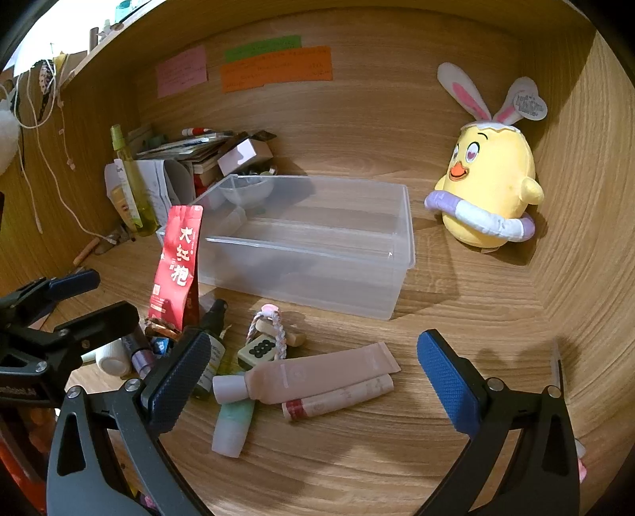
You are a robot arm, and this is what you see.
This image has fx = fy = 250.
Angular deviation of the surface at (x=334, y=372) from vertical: 75 deg
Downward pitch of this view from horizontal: 38 deg
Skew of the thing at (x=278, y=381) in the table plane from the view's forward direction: 76 deg
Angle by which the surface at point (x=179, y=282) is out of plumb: 51 deg
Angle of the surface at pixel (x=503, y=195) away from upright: 21 deg
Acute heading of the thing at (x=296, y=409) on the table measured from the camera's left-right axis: 16 deg
